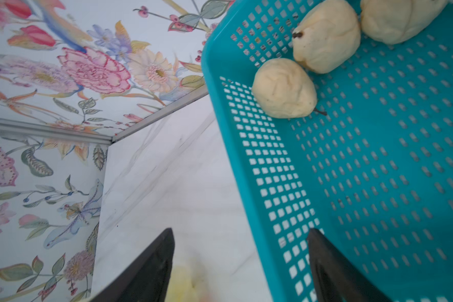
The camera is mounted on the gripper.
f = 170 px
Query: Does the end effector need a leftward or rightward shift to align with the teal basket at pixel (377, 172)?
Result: right
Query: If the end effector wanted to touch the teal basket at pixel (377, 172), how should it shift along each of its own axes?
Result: right: 5.7 inches / down: 0.8 inches / forward: 3.5 inches
